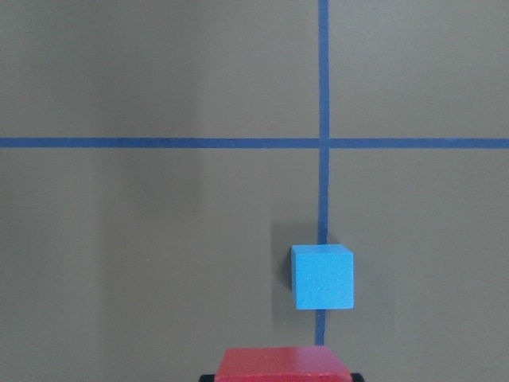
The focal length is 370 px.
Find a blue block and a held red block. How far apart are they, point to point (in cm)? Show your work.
Blue block: pixel (322, 275), depth ~ 32.6 cm
Held red block: pixel (284, 365), depth ~ 15.2 cm
Difference in the image plane ~ 4.8 cm
Depth difference = 32.6 - 15.2 = 17.4 cm
Straight-line distance = sqrt(difference in the image plane**2 + depth difference**2) = sqrt(4.8**2 + 17.4**2) = 18.0 cm
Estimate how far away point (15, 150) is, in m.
0.374
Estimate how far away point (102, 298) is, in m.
0.376
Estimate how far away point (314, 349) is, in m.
0.173
